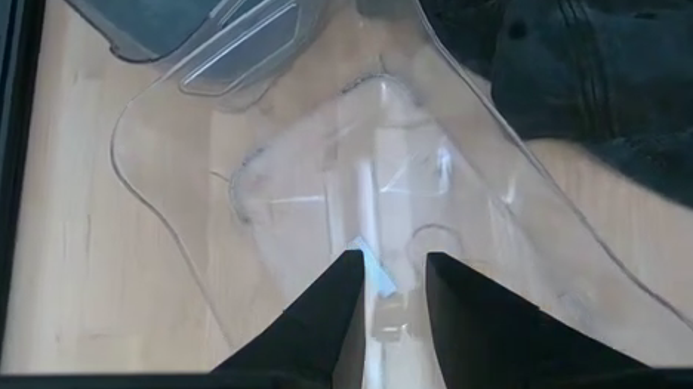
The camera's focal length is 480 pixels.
Seen from the camera, the point at [641, 139] lies at a depth of 0.26 m.
The depth of the point at [114, 318] is 0.34 m.
The distance from the camera to the point at [113, 280] is 0.34 m.
